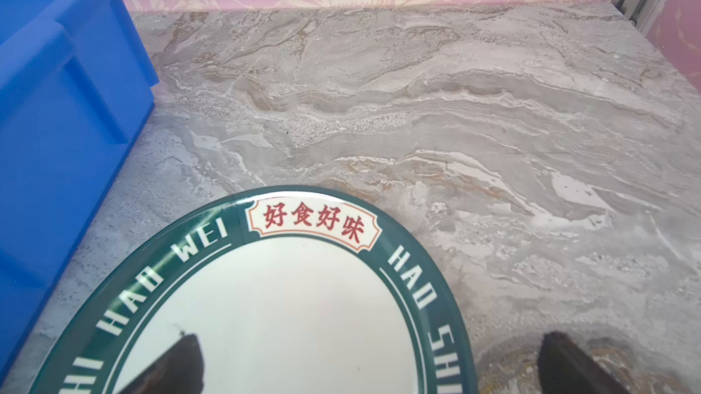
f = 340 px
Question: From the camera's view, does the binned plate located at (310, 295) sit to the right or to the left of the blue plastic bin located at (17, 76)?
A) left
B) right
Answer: B

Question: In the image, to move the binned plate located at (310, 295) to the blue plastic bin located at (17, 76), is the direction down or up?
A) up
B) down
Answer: A

